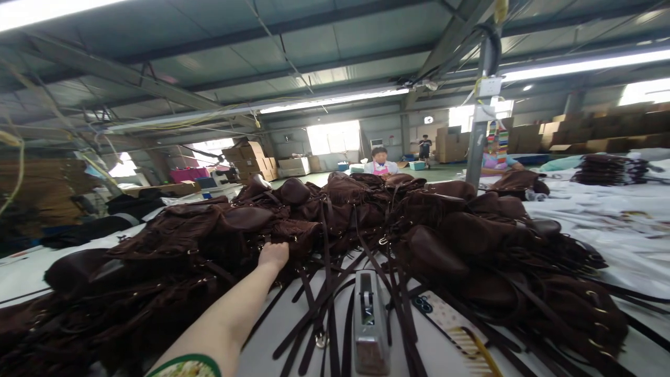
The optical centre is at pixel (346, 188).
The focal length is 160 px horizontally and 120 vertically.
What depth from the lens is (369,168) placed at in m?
1.98

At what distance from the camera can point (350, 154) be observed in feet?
22.43

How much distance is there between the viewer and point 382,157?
1.86 meters

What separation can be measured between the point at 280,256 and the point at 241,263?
191 mm

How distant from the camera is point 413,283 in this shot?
52.8cm

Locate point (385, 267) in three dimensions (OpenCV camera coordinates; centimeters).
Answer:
(14.1, 38.2, 59.6)

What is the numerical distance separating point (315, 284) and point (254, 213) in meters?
0.41

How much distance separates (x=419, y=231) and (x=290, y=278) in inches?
20.01

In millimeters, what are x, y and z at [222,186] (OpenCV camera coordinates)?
(-1904, -30, 2512)

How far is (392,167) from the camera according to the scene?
2.10 meters

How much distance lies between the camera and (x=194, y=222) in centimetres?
52.7

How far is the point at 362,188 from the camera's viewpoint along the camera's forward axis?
836 mm

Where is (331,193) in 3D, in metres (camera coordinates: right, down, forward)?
(-0.080, 0.039, 0.884)

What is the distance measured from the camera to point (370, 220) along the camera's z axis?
0.76 meters

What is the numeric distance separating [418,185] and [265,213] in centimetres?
81.7

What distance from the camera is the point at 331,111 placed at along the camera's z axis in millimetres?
5523
